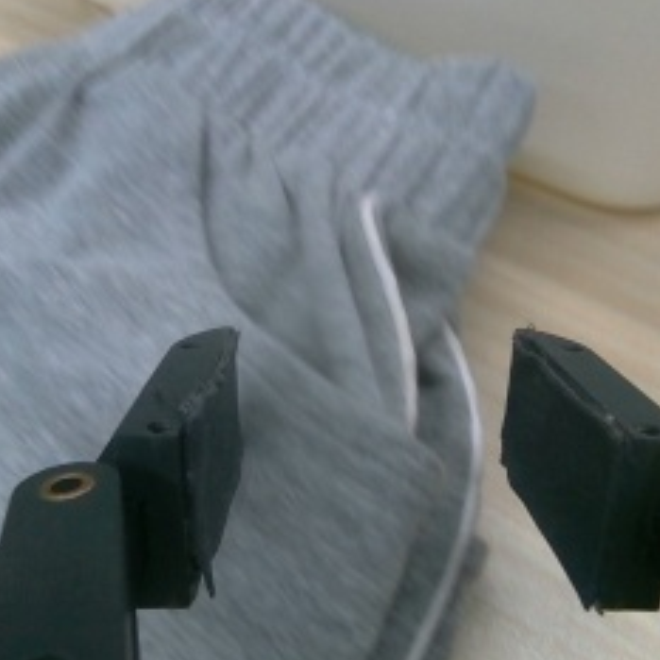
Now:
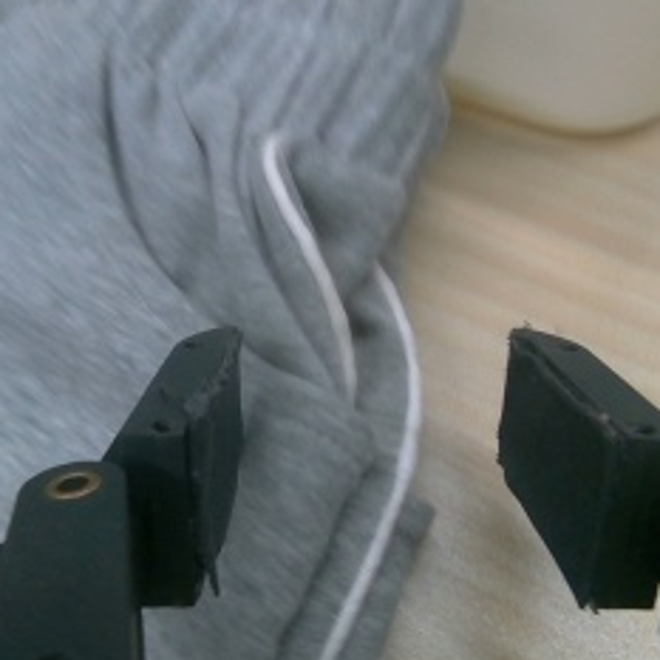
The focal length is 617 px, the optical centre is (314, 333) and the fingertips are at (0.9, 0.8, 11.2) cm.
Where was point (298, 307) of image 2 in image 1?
[372, 339]
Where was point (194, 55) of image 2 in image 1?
[284, 124]
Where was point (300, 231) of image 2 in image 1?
[384, 272]
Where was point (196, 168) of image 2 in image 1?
[284, 220]
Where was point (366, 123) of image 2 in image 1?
[447, 197]
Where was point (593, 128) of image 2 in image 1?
[631, 205]
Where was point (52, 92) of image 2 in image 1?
[154, 150]
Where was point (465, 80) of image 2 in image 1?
[519, 156]
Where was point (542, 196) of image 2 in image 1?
[583, 266]
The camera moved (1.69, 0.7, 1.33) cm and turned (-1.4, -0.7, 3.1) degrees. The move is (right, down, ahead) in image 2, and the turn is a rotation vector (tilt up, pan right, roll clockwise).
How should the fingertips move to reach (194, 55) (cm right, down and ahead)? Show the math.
In image 1: (284, 124)
Lens distortion: small
Corrected for the turn = (284, 124) rotated by (1.4, 0.7, -3.1) degrees = (280, 109)
Shift in x = 280 − 194 = 86 px
Pixels from centre = 280 − 314 = -34 px
Depth = (focal length × move right − pixels from centre × move ahead) ÷ shift = (617 × 1.69 − (-34) × 1.33) ÷ 86 = (1042.73 − (-45.22)) ÷ 86 = 1087.95 ÷ 86 = 12.7 cm
Right of the camera = (x − centre x) × depth ÷ focal length = (194 − 314) × 12.7 ÷ 617 = -2.5 cm
Down from the camera = (y − centre y) × depth ÷ focal length = (55 − 333) × 12.7 ÷ 617 = -5.7 cm
From the fingertips = (right, down, depth) − fingertips = (-2.5, -5.7, 12.7) − (0.9, 0.8, 11.2) = (-3.4, -6.5, 1.5) cm
Between the fingers? no
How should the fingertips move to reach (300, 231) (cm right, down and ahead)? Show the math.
In image 1: (384, 272)
Lens distortion: small
Corrected for the turn = (384, 272) rotated by (1.4, 0.7, -3.1) degrees = (388, 253)
Shift in x = 388 − 300 = 88 px
Pixels from centre = 388 − 314 = 74 px
Depth = (focal length × move right − pixels from centre × move ahead) ÷ shift = (617 × 1.69 − 74 × 1.33) ÷ 88 = (1042.73 − 98.42) ÷ 88 = 944.31 ÷ 88 = 10.7 cm
Right of the camera = (x − centre x) × depth ÷ focal length = (300 − 314) × 10.7 ÷ 617 = -0.2 cm
Down from the camera = (y − centre y) × depth ÷ focal length = (231 − 333) × 10.7 ÷ 617 = -1.8 cm
From the fingertips = (right, down, depth) − fingertips = (-0.2, -1.8, 10.7) − (0.9, 0.8, 11.2) = (-1.1, -2.6, -0.5) cm
Between the fingers? no
